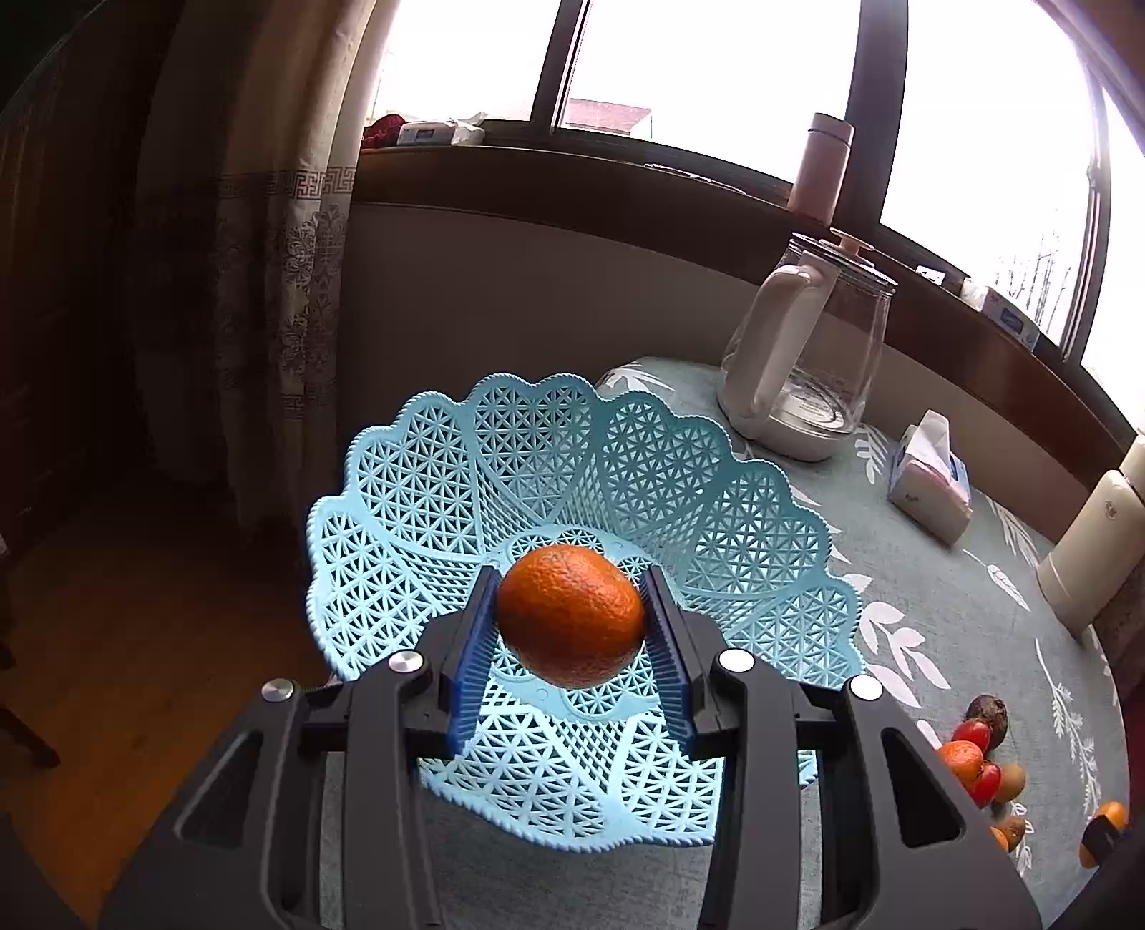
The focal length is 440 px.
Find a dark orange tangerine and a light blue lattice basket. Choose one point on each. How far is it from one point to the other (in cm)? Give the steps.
Dark orange tangerine: at (571, 616), depth ≈ 9.6 cm
Light blue lattice basket: at (444, 473), depth ≈ 20.1 cm
Gap in the image plane ≈ 6.6 cm
Depth gap = 20.1 − 9.6 = 10.5 cm
Total distance = √(gap in the image plane² + depth gap²) = √(6.6² + 10.5²) = 12.4 cm
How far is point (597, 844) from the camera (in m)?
0.08
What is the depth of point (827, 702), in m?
0.07
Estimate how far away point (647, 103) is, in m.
0.55
